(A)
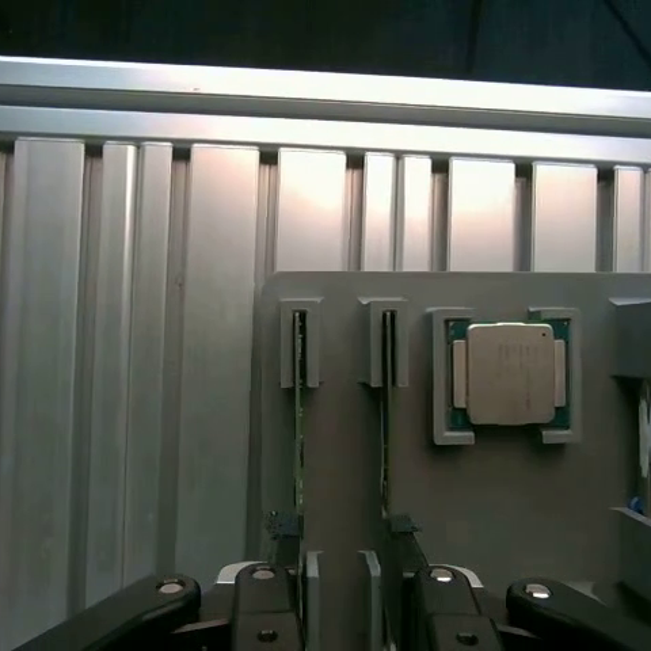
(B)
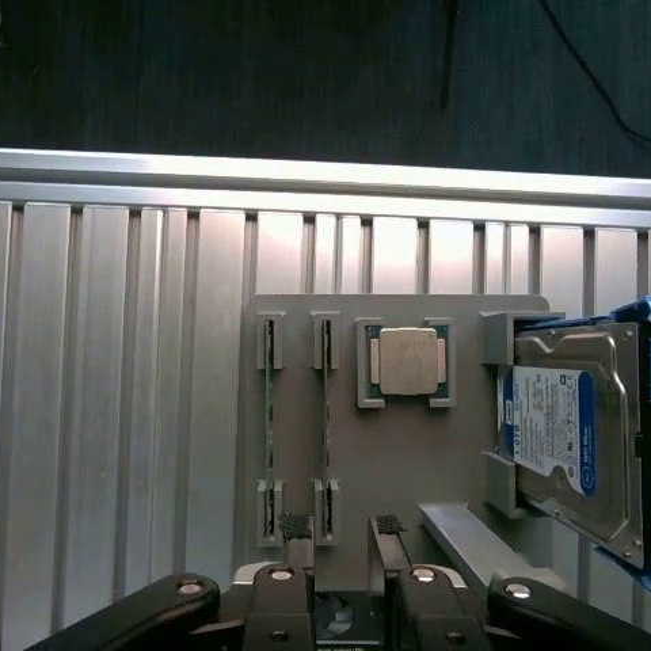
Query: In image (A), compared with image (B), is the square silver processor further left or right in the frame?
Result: right
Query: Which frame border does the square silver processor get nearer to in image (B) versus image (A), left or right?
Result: left
